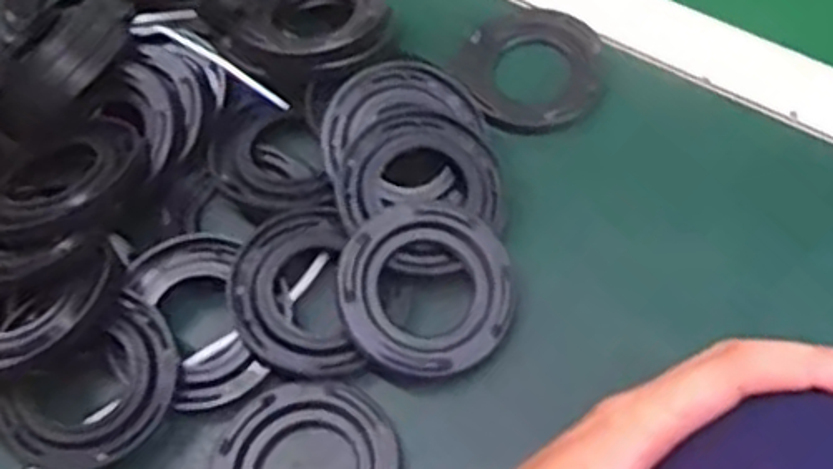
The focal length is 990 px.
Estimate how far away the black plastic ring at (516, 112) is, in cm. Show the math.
Edge pixels: (448, 71), (603, 71)
Physical size ≈ 7.7 cm
Size in pixels = 603 − 448 = 155 px
Distance from the camera = focal length × physical size / size in pixels = 990 × 7.7 / 155 = 49.2 cm
